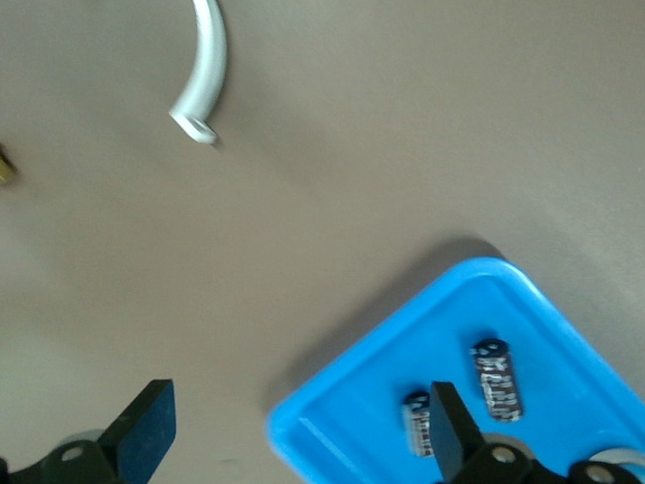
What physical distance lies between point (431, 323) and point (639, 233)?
6.64 inches

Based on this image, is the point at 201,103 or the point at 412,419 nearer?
the point at 201,103

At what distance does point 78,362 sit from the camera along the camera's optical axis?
440mm

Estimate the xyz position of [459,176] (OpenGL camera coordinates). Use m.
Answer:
(0.104, 0.050, -0.328)

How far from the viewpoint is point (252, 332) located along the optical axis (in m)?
0.396

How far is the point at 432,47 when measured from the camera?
12.12 inches

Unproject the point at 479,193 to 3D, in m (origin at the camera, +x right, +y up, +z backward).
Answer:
(0.120, 0.037, -0.329)

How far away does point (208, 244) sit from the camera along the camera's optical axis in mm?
380

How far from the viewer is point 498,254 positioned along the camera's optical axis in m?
0.338

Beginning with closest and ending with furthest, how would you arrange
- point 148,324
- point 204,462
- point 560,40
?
point 560,40
point 148,324
point 204,462

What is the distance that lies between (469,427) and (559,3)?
0.296 metres

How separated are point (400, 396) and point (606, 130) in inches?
10.49

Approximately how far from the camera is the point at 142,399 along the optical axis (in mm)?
134

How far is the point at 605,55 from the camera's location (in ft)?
0.951

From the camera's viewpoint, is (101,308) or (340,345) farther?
(101,308)

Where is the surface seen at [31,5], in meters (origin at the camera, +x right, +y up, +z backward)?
(-0.235, 0.192, -0.351)

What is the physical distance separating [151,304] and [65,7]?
25.7cm

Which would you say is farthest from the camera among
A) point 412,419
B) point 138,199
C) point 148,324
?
point 148,324

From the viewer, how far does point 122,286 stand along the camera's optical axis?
0.407 meters

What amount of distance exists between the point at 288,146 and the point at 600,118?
22.8cm

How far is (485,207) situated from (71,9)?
0.364 metres

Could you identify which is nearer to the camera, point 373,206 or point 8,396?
point 373,206

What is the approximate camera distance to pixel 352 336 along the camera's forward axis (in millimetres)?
379
